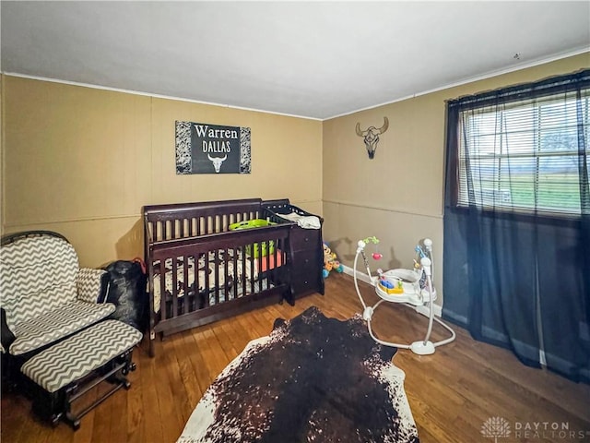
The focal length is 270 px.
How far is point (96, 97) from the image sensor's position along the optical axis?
249 cm

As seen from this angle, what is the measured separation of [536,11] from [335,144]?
2.60 metres

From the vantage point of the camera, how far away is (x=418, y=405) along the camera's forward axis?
1.67m

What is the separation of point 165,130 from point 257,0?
2001 mm

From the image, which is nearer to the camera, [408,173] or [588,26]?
[588,26]

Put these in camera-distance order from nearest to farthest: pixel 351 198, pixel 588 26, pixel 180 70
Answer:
pixel 588 26 < pixel 180 70 < pixel 351 198

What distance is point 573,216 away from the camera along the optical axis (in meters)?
1.83

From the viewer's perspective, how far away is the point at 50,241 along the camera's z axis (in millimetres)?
2143

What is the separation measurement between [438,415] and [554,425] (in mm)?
633

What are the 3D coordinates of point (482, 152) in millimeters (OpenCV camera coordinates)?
(1566, -573, 2250)

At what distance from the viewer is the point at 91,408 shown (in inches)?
63.7

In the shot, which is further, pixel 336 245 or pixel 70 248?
pixel 336 245

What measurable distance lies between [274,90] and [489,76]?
6.07 feet

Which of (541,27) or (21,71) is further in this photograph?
(21,71)

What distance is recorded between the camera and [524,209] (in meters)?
2.05

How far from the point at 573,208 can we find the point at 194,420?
2779 mm

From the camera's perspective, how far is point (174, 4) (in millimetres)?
1288

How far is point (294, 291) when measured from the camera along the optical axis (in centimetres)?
300

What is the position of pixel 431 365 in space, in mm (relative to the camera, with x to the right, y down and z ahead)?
(1022, 1077, 2012)

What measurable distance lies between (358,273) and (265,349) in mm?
1909

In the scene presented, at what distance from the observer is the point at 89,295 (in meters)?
2.10

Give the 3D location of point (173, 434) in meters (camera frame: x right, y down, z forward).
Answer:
(-0.67, 1.17, 1.48)

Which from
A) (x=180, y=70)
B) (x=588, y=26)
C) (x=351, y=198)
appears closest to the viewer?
(x=588, y=26)
